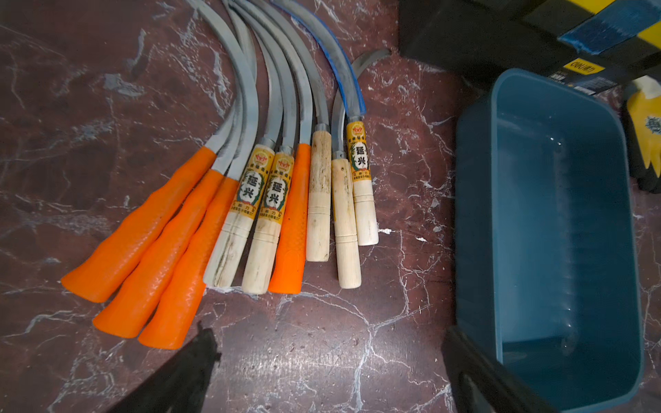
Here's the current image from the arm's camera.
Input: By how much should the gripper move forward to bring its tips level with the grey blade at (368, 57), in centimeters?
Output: 27.5
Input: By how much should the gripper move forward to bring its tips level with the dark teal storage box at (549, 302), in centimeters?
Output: 18.3
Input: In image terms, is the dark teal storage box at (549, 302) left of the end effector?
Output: No
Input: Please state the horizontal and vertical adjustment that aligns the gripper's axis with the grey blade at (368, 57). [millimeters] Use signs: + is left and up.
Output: (-48, 112)
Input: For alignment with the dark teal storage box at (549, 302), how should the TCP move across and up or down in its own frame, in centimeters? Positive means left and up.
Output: (-32.5, -18.5)
